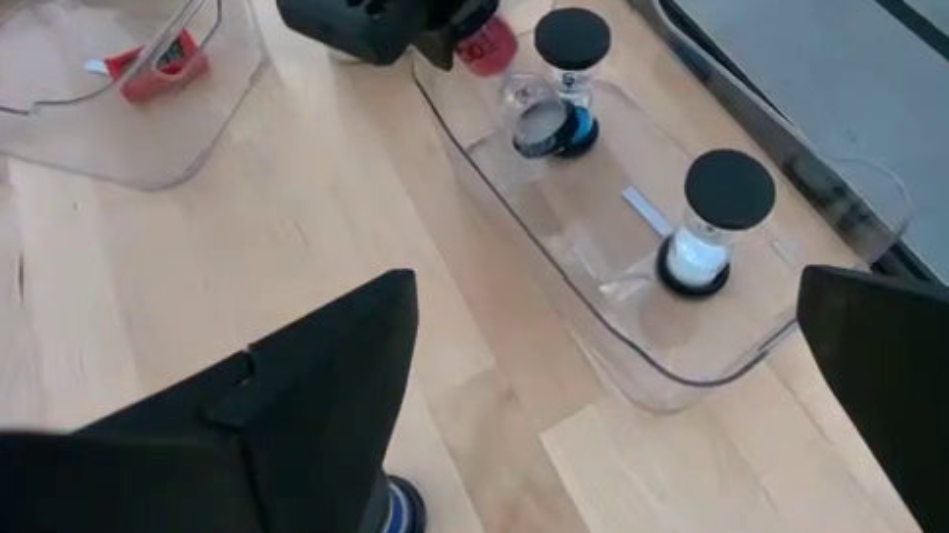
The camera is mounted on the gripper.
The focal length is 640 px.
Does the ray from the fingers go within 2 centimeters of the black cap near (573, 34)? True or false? true
